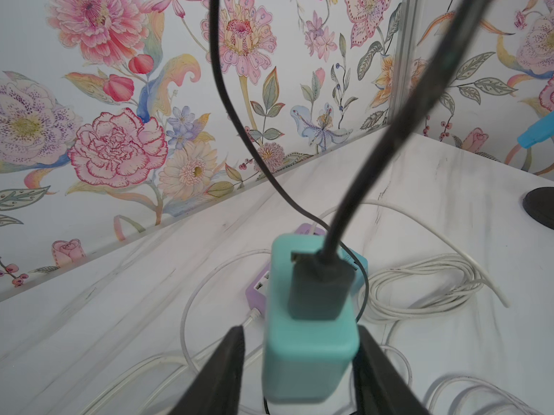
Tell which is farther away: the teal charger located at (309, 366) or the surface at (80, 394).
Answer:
The surface at (80, 394) is deeper.
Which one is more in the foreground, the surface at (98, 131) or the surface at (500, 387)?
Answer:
Looks like the surface at (500, 387).
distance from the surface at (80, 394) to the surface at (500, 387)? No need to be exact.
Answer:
Looks like 48 cm.
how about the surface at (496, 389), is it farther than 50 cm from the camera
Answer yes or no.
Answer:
No.
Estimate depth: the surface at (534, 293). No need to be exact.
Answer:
30 cm from the camera.
